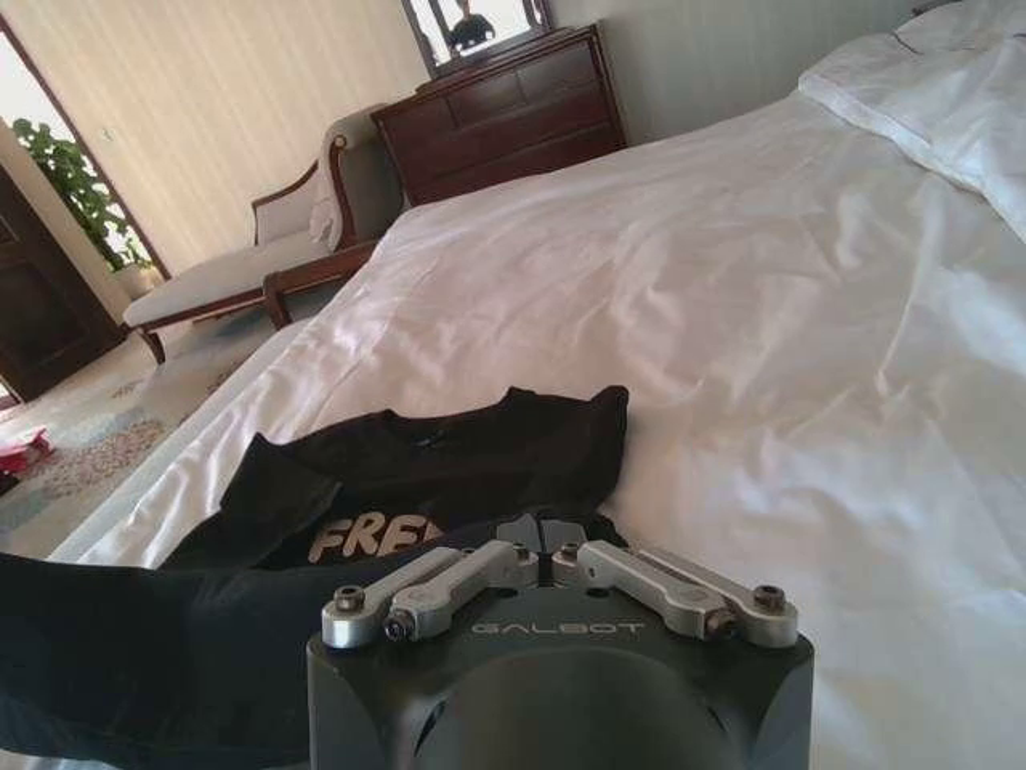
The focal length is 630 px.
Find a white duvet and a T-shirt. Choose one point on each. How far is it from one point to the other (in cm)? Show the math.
White duvet: pixel (803, 303), depth ≈ 66.0 cm
T-shirt: pixel (382, 482), depth ≈ 61.9 cm
Difference across the image ≈ 47.4 cm
Depth difference = 66.0 − 61.9 = 4.1 cm
Total distance = √(difference across the image² + depth difference²) = √(47.4² + 4.1²) = 47.6 cm
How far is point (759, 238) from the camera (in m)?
0.821
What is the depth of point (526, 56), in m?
2.845
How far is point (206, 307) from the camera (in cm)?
363.0
